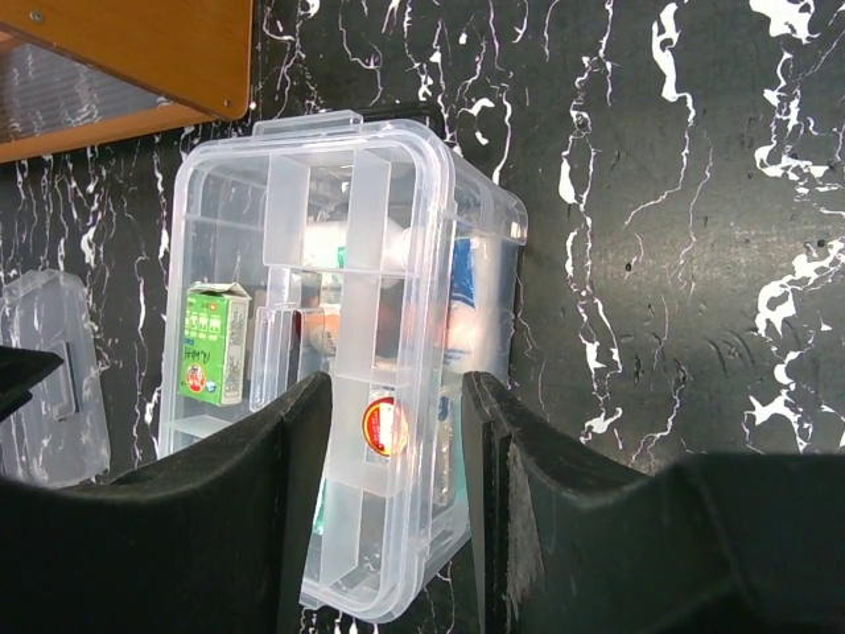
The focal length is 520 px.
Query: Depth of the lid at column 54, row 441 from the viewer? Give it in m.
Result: 0.573 metres
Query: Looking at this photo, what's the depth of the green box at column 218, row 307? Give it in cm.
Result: 26.4 centimetres
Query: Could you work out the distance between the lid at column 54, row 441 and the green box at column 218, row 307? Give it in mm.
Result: 457 millimetres
